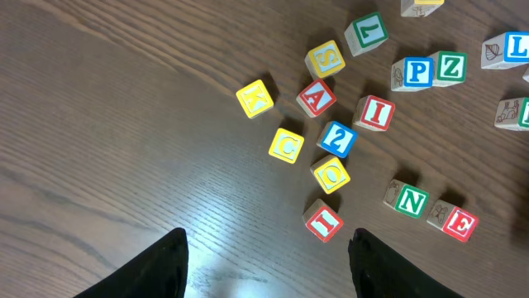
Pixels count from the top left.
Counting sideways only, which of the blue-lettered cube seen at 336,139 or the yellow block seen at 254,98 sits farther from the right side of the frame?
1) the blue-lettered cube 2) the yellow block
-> 2) the yellow block
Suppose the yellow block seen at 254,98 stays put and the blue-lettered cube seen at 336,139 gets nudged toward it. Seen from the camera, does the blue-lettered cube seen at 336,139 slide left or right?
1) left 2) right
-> 1) left
